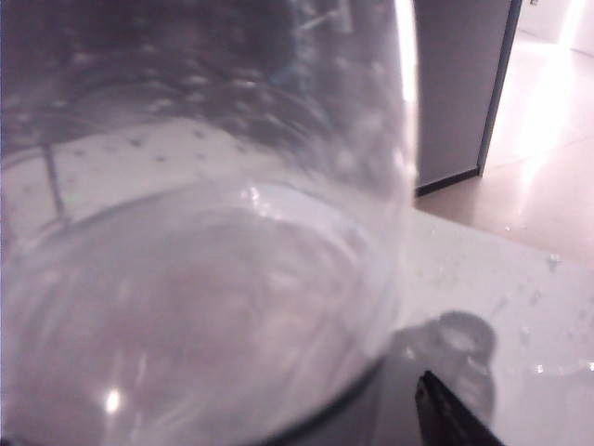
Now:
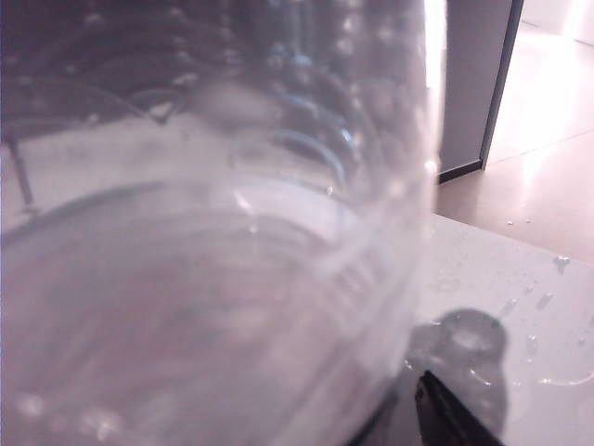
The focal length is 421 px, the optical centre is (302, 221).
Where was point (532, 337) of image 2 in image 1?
[525, 329]
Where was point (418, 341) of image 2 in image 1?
[418, 333]
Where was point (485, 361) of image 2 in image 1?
[481, 353]
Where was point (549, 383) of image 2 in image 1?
[542, 372]
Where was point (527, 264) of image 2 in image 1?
[521, 263]
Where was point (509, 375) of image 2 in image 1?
[503, 364]
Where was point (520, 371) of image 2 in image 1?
[514, 360]
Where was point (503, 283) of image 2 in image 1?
[498, 281]
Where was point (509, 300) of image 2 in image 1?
[503, 295]
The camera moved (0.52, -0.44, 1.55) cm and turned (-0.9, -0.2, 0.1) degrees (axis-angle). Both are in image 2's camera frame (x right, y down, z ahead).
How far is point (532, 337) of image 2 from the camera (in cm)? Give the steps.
In image 1: (525, 329)
Lens distortion: small
With the camera's turn undone = (525, 329) rotated by (0.9, 0.2, -0.1) degrees = (526, 322)
Parallax in y = 322 - 337 = -15 px
Pixels from centre = 322 - 221 = 101 px
Depth = (focal length · move down - pixels from centre · move ahead) / parallax = (421 · (-0.44) - 101 · 1.55) / (-15) = (-185.24 - 156.55) / (-15) = -341.79 / (-15) = 22.8 cm
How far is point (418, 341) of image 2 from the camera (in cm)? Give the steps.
In image 1: (418, 333)
Lens distortion: small
With the camera's turn undone = (418, 333) rotated by (0.9, 0.2, -0.1) degrees = (419, 326)
Parallax in y = 326 - 341 = -15 px
Pixels from centre = 326 - 221 = 105 px
Depth = (focal length · move down - pixels from centre · move ahead) / parallax = (421 · (-0.44) - 105 · 1.55) / (-15) = (-185.24 - 162.75) / (-15) = -347.99 / (-15) = 23.2 cm
